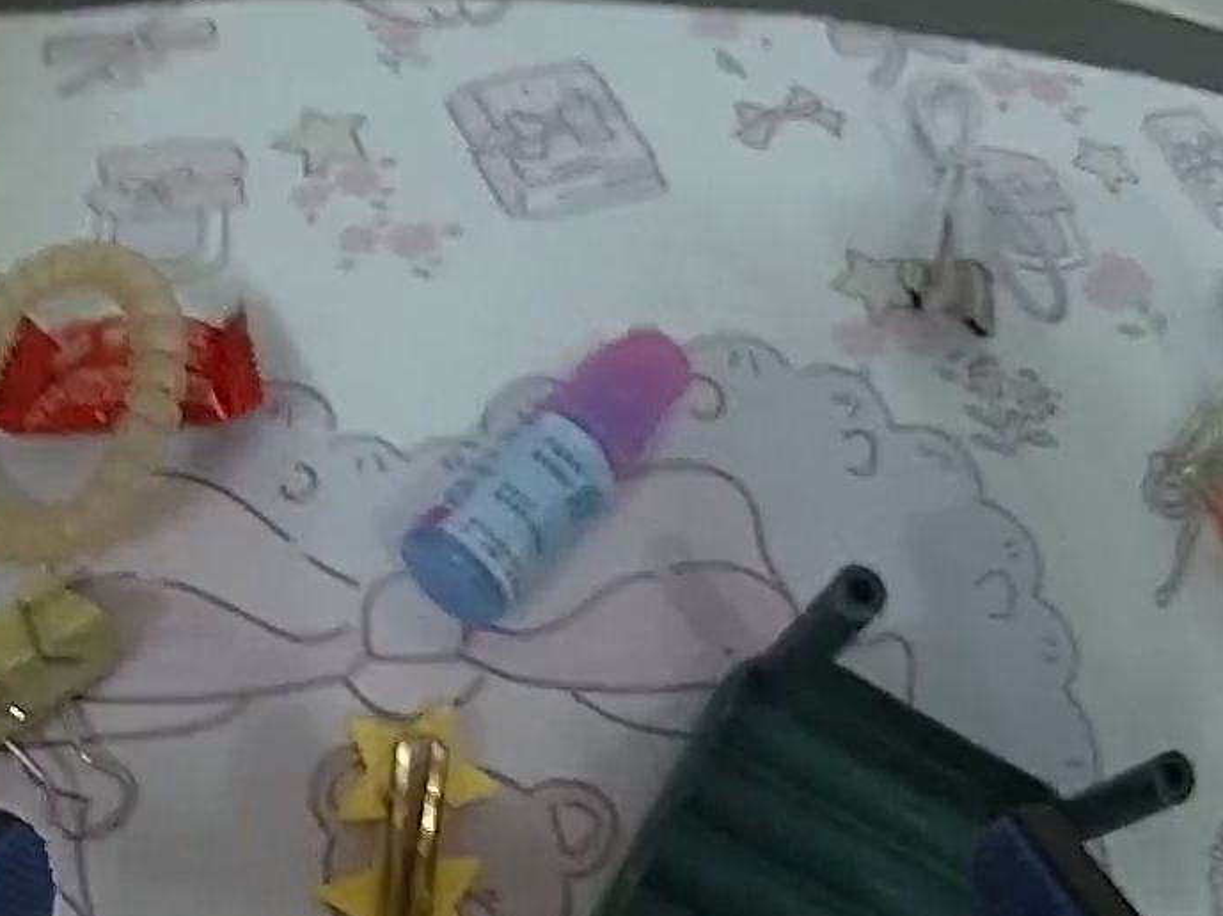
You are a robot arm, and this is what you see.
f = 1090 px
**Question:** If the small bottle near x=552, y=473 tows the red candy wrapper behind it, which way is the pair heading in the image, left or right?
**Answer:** Right

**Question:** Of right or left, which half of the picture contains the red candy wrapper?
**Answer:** Left

